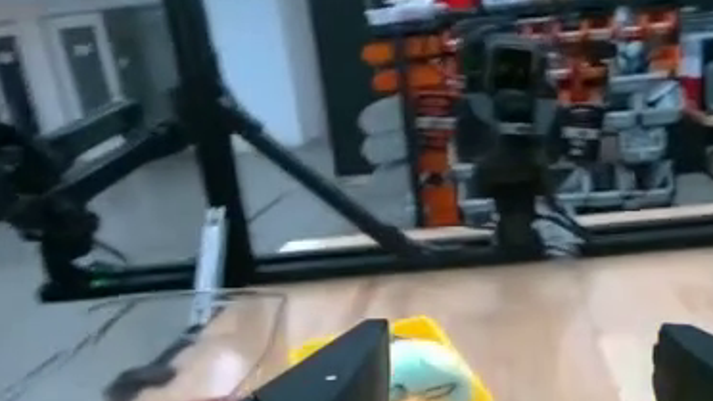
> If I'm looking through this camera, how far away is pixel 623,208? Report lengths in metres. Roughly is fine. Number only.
2.13
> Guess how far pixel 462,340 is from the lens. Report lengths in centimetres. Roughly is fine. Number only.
56
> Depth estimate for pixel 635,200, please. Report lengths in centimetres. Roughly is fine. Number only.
211
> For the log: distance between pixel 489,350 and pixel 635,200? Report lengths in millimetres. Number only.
1815
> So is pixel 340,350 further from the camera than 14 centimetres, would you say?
no
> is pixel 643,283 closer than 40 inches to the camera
yes
